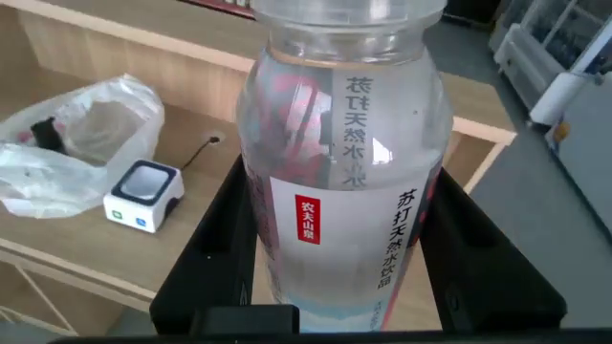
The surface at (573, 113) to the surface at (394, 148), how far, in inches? About 112.7 in
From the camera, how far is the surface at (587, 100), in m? About 2.096 m
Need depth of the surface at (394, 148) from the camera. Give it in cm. About 7.4 cm
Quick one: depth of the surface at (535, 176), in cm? About 204.3 cm
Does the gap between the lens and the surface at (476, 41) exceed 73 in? Yes
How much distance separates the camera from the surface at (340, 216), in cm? About 8.1 cm
